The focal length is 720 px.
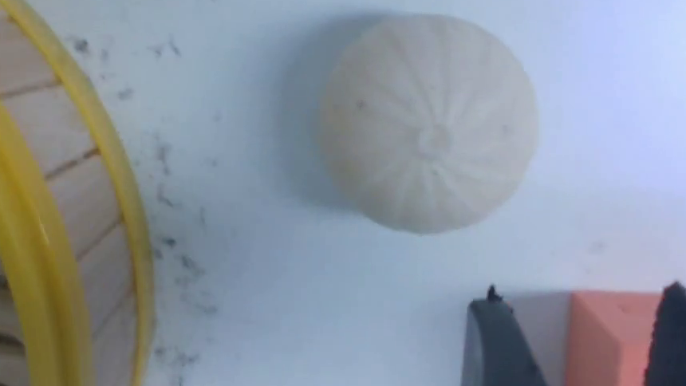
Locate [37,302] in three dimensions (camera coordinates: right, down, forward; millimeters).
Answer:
(-60, 21, 139)

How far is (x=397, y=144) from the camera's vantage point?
16.5 cm

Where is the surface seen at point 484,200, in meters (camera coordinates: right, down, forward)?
(0.033, 0.002, 0.171)

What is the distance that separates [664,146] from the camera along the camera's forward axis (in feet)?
0.66

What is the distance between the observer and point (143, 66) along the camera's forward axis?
198mm

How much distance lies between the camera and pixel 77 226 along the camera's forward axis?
0.528ft

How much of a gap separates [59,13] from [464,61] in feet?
0.36

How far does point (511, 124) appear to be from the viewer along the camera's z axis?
0.567 feet

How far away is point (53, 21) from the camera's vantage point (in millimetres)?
195

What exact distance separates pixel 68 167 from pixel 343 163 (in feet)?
0.21

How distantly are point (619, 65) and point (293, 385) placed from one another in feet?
0.42

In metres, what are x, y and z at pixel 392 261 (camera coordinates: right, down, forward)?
(0.014, 0.019, 0.208)

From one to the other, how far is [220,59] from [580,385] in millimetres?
129

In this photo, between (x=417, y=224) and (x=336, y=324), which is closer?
(x=417, y=224)

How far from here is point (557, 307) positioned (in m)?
0.21

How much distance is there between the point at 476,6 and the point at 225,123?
7.5 cm

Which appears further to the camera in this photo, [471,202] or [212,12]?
[212,12]

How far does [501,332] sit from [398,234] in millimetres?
105

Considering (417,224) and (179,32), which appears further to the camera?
(179,32)

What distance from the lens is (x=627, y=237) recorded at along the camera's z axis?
0.20 m

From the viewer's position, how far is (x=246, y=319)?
211 millimetres
